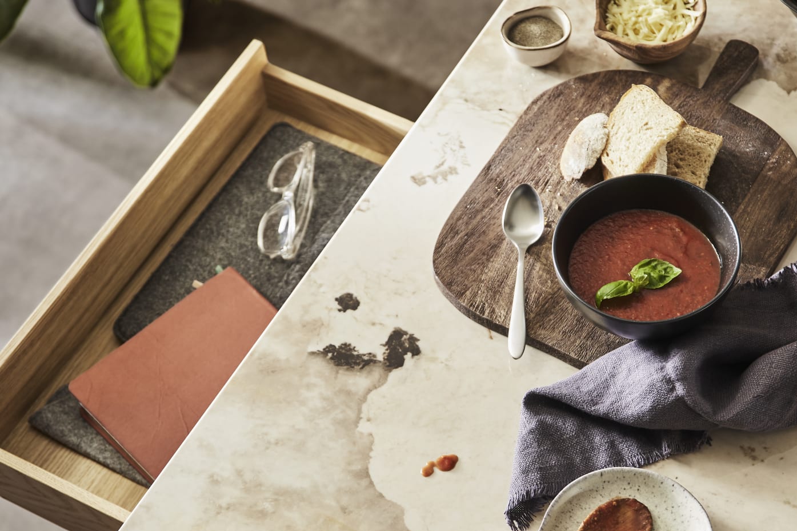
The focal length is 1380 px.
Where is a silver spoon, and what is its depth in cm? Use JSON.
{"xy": [522, 237], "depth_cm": 125.8}
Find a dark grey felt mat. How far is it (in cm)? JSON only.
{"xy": [223, 250], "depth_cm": 149.0}
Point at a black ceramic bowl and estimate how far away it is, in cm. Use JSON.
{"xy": [658, 200], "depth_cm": 122.0}
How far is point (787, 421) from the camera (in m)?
1.145
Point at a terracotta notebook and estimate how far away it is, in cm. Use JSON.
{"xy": [172, 370], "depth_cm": 136.4}
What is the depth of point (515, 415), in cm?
118.2
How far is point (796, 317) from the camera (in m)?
1.188
